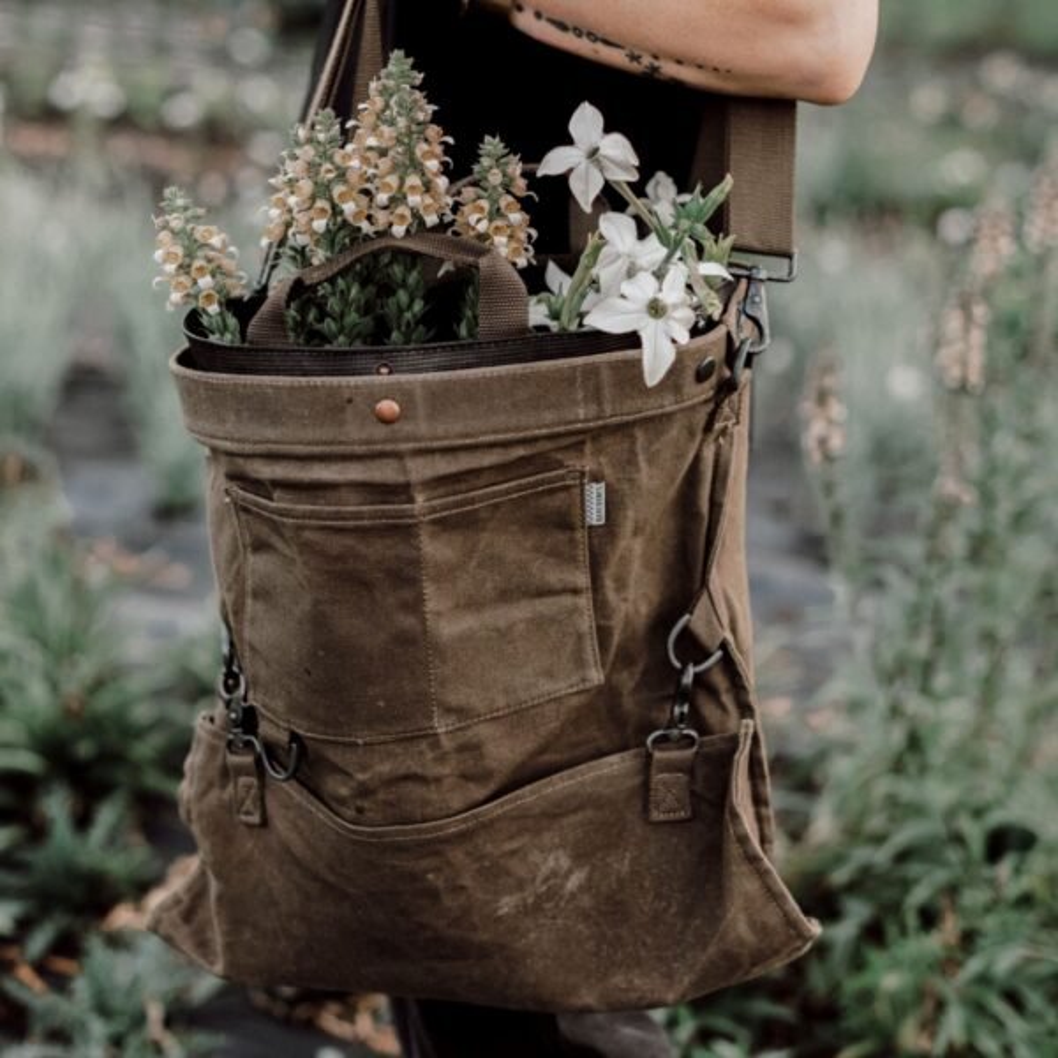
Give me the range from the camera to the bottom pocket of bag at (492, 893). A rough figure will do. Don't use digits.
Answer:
four feet
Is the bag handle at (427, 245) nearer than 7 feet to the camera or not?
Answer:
yes
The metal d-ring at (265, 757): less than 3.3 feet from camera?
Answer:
no
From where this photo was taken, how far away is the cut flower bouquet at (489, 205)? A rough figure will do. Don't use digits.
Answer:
four feet
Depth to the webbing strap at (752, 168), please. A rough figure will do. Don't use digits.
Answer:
four feet
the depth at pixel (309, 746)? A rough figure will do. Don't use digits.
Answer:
four feet
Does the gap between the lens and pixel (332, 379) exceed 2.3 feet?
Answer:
yes
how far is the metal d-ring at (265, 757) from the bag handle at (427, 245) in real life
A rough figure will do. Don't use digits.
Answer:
one foot
